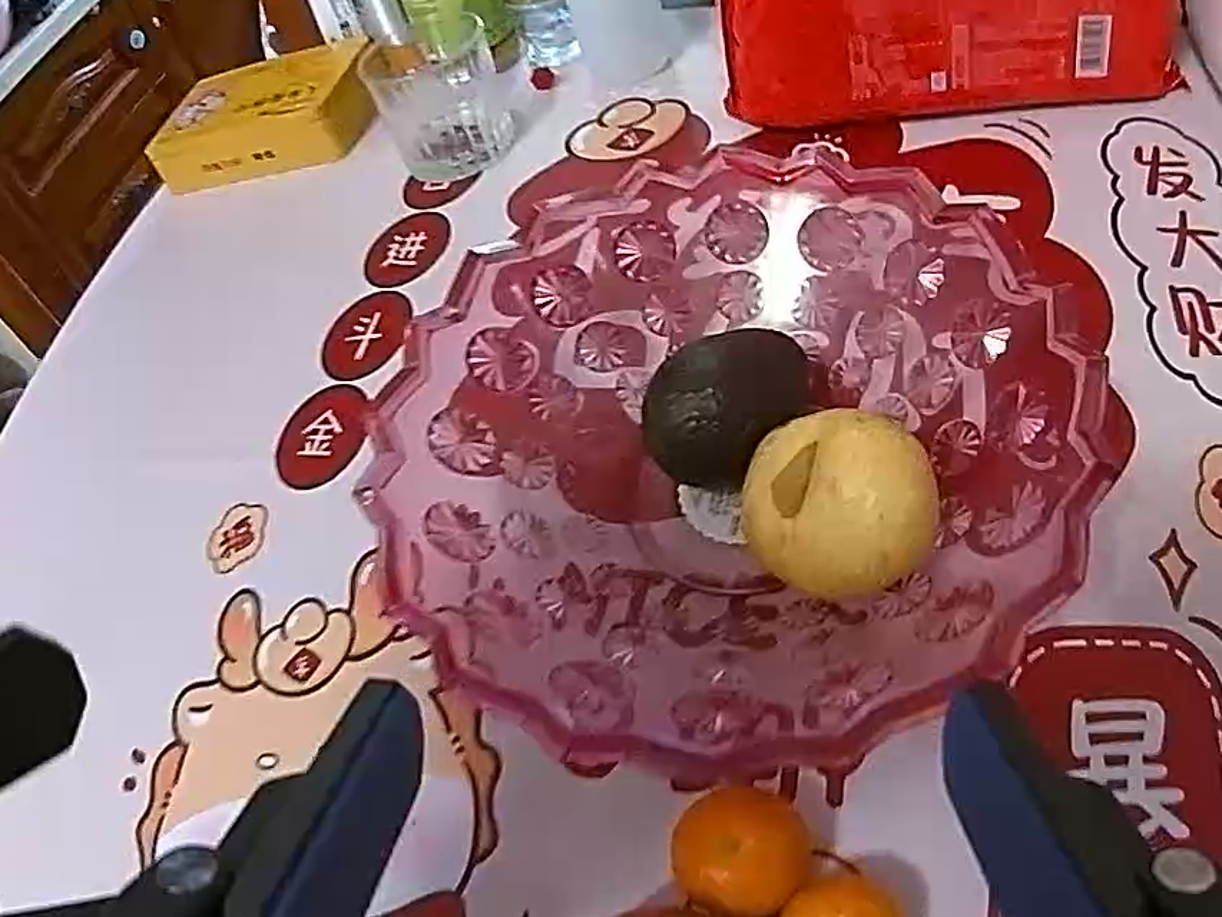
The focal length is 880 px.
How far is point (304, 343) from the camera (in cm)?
46.5
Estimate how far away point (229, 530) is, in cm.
40.0
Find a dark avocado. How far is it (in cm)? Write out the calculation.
Pixel: (715, 400)
Edges: (662, 467), (783, 334)
Size in the image = √((783 − 662)² + (467 − 334)²) = 180 px
Physical size ≈ 7.1 cm
Depth = focal length × physical size ÷ size in the image = 880 × 7.1 ÷ 180 = 34.7 cm
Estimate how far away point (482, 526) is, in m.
0.330
